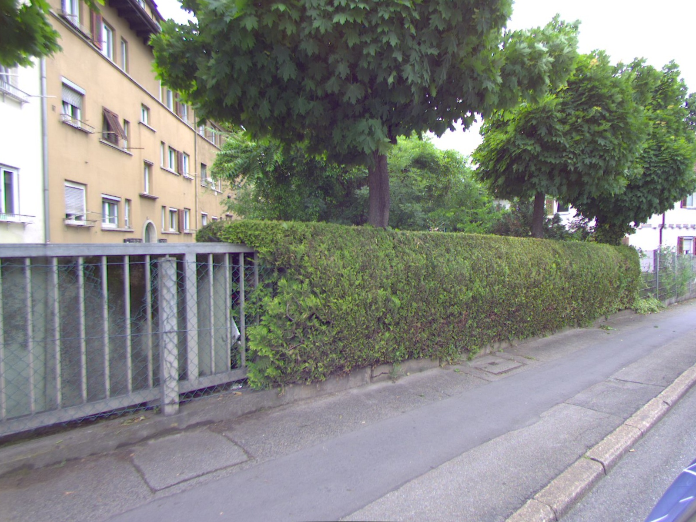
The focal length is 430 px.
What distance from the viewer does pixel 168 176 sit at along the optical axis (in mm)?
21186

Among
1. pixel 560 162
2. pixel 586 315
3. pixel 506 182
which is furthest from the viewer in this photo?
pixel 586 315

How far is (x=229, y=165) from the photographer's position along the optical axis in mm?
11371

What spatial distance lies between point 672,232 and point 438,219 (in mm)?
21976

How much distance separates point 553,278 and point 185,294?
5.78m

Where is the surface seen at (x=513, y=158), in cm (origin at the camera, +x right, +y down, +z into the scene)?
(278, -166, 720)

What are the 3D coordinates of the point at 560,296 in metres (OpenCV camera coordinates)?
(3.55, 0.56, 7.21)

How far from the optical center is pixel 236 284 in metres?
3.74

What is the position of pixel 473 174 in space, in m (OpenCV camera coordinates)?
(2.46, -1.63, 8.41)

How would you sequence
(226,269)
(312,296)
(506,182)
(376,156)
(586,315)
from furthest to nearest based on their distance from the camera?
1. (586,315)
2. (506,182)
3. (376,156)
4. (226,269)
5. (312,296)

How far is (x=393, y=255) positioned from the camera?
4.52 meters

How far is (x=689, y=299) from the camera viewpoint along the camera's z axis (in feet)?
48.9

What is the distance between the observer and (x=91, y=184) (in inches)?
564

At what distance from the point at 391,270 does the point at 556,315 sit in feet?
14.0

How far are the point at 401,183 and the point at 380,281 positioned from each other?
898 centimetres

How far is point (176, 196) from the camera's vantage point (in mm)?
22356

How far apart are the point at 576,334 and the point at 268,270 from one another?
240 inches

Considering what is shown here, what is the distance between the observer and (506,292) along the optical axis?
6.01 m

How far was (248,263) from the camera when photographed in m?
3.75

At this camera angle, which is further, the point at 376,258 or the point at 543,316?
the point at 543,316

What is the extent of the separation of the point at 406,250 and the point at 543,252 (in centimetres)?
319

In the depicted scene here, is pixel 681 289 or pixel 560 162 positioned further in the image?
pixel 681 289

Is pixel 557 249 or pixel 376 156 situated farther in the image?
pixel 557 249
